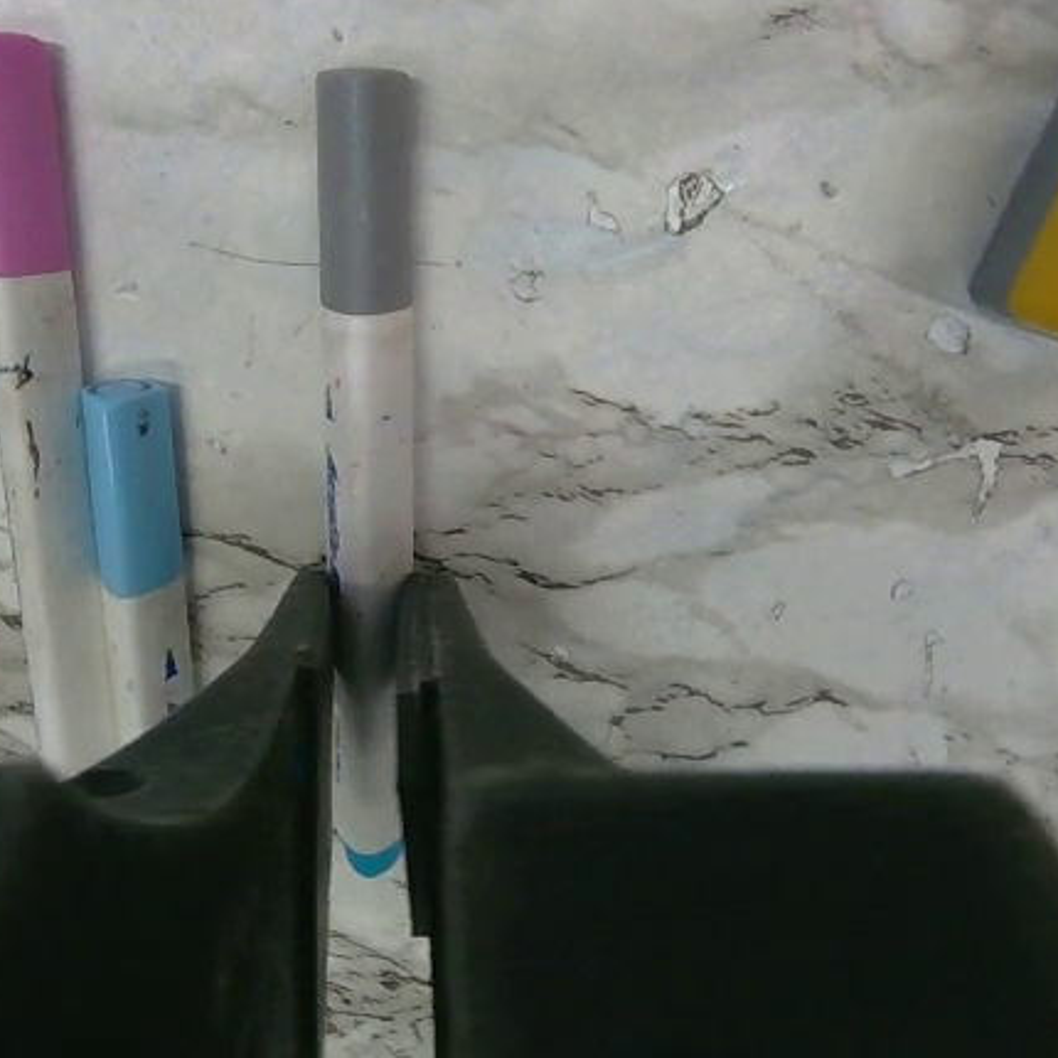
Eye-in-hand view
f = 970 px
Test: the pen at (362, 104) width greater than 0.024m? no
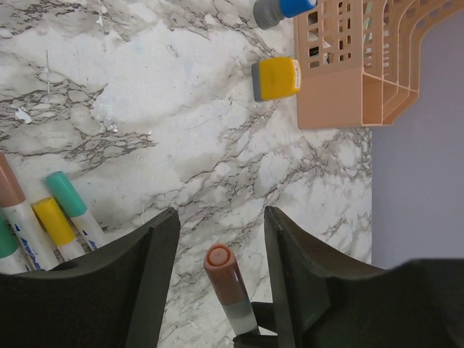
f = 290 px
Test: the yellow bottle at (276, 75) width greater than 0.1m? no
